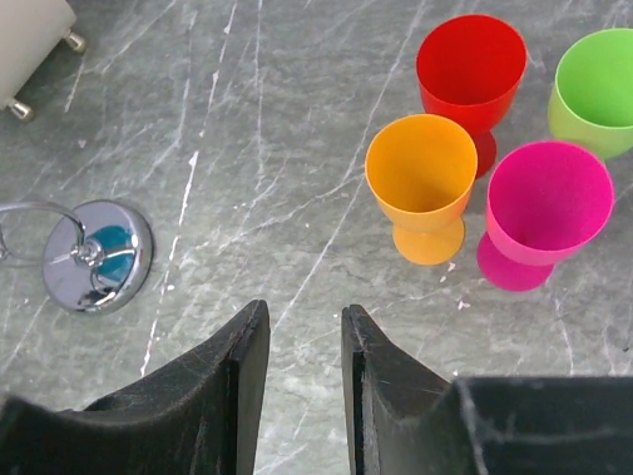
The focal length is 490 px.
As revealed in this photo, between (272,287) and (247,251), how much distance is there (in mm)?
54

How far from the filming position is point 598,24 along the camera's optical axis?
54.5cm

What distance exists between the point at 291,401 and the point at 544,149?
338 millimetres

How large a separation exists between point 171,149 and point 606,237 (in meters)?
0.51

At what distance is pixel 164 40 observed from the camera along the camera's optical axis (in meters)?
0.70

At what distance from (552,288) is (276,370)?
0.955 feet

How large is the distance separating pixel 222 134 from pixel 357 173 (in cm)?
18.5

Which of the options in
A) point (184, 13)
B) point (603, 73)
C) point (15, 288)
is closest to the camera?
point (603, 73)

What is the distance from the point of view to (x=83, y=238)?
0.57 metres

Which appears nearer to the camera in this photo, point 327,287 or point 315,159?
point 327,287

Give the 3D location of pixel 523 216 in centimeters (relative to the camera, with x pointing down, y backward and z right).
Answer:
(-1.8, -42.7, 18.0)

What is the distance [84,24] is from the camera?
2.451 ft

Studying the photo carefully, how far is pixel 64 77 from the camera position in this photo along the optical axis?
725 millimetres

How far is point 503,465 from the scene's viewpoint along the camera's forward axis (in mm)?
30

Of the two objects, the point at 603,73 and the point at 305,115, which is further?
the point at 305,115

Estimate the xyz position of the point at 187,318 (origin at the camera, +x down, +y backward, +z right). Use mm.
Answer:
(93, -564, -148)

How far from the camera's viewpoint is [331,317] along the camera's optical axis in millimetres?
522

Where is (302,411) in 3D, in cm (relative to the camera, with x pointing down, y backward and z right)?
(17.9, -50.1, -1.4)

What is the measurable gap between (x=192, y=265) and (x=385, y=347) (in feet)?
1.66

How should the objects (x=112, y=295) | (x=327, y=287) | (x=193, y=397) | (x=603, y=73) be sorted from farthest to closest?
(x=112, y=295), (x=327, y=287), (x=603, y=73), (x=193, y=397)

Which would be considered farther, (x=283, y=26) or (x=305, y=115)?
(x=283, y=26)

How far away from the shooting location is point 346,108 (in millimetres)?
593

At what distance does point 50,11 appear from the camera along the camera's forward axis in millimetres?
638
